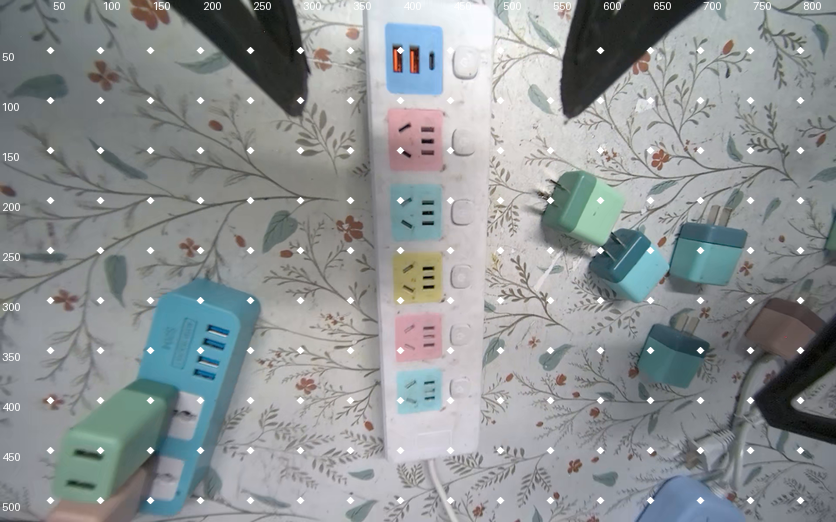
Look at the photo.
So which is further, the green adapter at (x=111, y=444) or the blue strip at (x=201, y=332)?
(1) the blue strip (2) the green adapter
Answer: 1
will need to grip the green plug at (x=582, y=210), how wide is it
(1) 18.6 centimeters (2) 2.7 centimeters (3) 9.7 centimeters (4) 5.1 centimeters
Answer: 4
